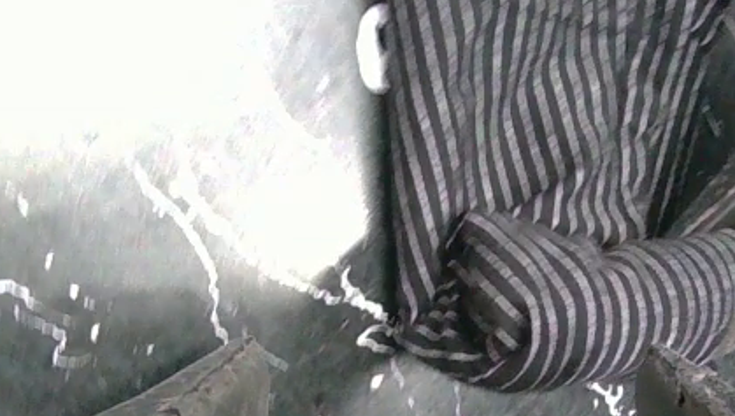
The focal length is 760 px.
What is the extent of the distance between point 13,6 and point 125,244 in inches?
1.94

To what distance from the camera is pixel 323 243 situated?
0.595 ft

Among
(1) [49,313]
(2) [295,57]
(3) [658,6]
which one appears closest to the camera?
(1) [49,313]

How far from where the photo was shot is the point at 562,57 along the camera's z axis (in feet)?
0.639

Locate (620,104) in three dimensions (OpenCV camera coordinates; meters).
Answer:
(0.068, -0.028, 0.200)

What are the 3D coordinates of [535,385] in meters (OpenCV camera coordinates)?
(0.038, 0.040, 0.164)

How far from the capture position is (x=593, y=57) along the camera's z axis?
198mm

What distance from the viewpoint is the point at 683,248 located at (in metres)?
0.178

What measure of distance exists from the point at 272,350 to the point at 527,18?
0.333 feet

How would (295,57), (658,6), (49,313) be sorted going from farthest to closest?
(658,6) > (295,57) > (49,313)

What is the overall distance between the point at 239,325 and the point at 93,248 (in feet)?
0.113

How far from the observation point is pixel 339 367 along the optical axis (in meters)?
0.183

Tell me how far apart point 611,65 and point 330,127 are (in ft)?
0.255

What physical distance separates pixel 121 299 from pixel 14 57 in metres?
0.051

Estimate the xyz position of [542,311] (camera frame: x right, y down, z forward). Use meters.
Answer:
(0.038, 0.022, 0.159)

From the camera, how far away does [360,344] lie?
18.6 centimetres

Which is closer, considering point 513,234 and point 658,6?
point 513,234

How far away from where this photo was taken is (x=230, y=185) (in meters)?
0.172

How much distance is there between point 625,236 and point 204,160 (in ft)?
0.355

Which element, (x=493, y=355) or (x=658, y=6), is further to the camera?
(x=658, y=6)

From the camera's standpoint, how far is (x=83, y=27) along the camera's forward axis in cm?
16.0

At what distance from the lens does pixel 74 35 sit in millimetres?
159
